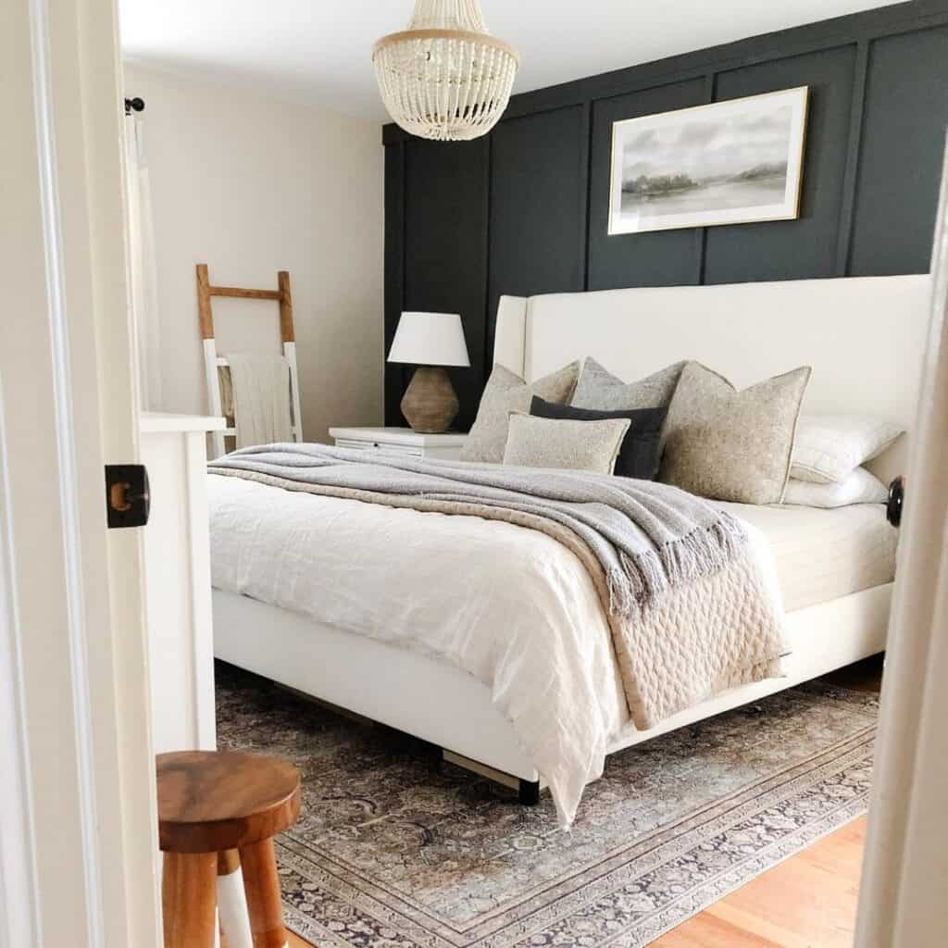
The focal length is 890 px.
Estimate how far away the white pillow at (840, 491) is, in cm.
301.0
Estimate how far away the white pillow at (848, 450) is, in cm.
299.8
